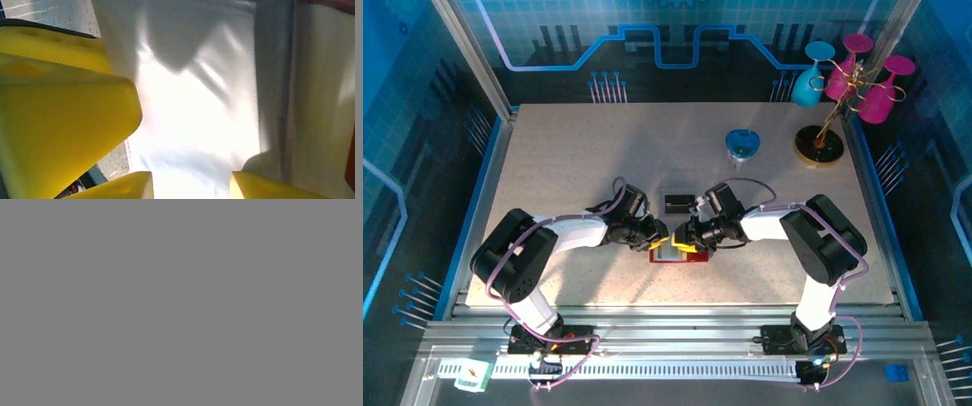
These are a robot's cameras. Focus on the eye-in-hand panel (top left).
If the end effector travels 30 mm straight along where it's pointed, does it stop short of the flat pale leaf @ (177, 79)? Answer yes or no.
No
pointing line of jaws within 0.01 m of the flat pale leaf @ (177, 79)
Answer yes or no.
No
